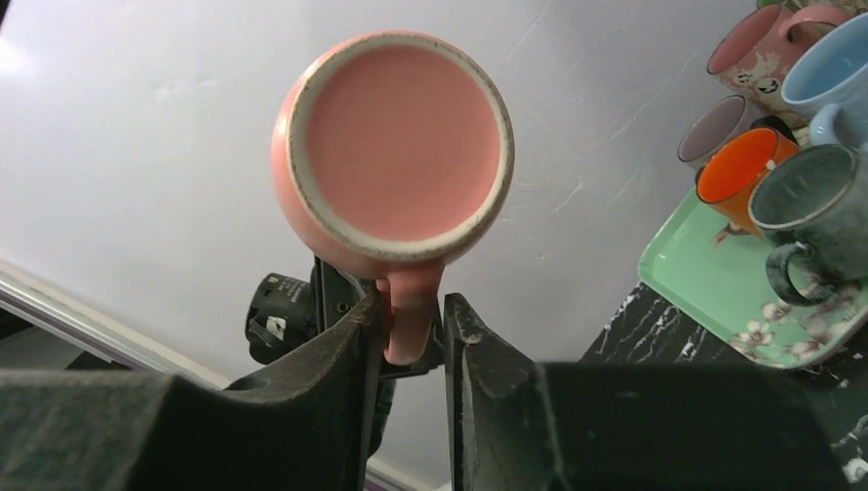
- how far left or right do the fingers have to go to be in line with the handle @ [779, 260]
In cm, please. A rough figure will do.
- 27 centimetres right.
- Say how far the tool tip is from the salmon mug @ [393, 143]. In cm, please. A rough figure will do.
- 5 centimetres.
- Camera-to-handle @ [779, 260] range? In cm, please. A rough figure will do.
- 34 centimetres.
